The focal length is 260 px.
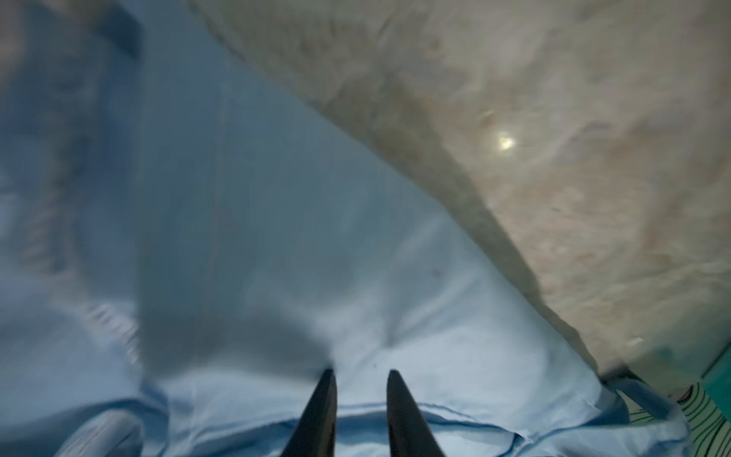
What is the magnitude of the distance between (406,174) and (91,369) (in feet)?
0.40

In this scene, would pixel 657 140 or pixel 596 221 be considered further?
pixel 596 221

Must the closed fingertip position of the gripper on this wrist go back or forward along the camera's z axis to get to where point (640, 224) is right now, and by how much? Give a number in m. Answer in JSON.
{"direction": "forward", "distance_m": 0.040}

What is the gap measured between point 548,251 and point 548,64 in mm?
86

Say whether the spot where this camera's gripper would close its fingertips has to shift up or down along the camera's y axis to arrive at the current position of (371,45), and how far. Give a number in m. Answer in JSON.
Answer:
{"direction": "up", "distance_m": 0.092}

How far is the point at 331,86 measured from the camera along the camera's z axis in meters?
0.06

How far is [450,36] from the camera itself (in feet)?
0.21

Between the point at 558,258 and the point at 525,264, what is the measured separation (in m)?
0.02

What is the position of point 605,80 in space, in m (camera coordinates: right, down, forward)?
(0.077, -0.045, 0.080)

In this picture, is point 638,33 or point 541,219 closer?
point 638,33

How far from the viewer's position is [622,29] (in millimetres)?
72

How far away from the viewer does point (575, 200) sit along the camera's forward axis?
11.0 centimetres

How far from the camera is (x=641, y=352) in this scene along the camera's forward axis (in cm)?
28.5

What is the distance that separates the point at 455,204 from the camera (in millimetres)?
95

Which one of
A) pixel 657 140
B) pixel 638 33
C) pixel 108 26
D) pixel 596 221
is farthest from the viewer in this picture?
pixel 596 221

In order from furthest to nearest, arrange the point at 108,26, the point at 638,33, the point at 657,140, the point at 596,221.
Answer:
1. the point at 596,221
2. the point at 657,140
3. the point at 638,33
4. the point at 108,26

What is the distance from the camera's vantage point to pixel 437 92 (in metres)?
0.07

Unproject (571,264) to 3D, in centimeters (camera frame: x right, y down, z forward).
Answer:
(11.6, 1.6, 14.0)

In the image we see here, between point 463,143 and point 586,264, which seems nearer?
point 463,143

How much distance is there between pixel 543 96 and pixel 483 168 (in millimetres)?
25

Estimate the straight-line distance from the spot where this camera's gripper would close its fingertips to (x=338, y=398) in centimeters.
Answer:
6.2

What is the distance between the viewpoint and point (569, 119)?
8.5 centimetres

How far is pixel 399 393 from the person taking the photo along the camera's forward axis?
0.260 feet

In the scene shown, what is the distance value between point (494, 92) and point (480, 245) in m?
0.06

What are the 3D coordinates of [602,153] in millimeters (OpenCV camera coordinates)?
(93, -29, 98)

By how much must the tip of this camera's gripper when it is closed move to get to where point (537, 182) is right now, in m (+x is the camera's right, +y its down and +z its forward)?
(0.069, -0.069, 0.005)

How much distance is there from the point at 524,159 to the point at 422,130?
0.04 metres
